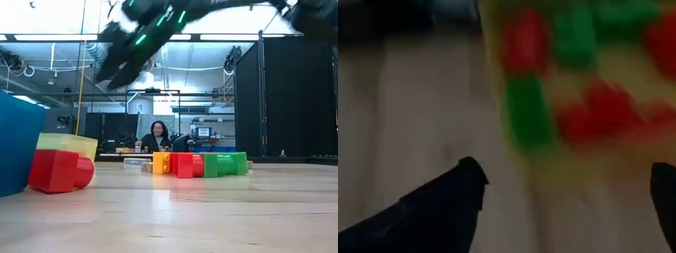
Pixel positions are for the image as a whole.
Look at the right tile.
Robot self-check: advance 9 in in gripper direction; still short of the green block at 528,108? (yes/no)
no
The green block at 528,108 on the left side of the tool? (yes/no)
yes
